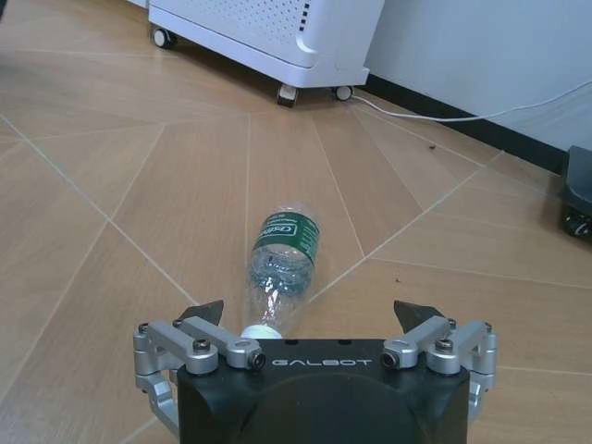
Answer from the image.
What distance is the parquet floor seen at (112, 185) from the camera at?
I'd say 0.424 m.
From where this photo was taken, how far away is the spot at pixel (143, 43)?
1.030 m.
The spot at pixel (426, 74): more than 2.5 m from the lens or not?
no
